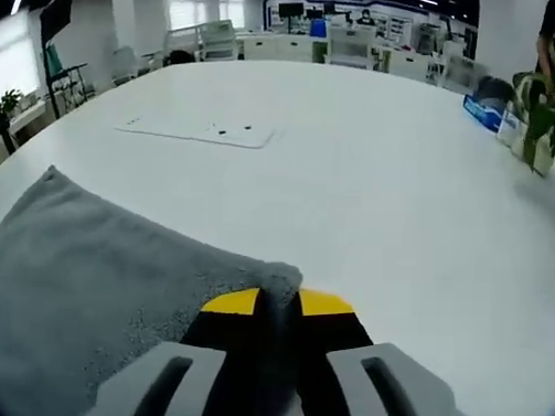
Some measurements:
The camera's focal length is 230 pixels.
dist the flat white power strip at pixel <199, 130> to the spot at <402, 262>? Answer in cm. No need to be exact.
28 centimetres
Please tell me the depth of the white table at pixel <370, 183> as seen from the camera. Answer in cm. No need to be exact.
20 centimetres
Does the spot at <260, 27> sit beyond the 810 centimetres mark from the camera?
no
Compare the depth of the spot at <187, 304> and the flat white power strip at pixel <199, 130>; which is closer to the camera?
the spot at <187, 304>
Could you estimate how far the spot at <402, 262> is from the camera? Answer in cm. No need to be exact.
14 centimetres
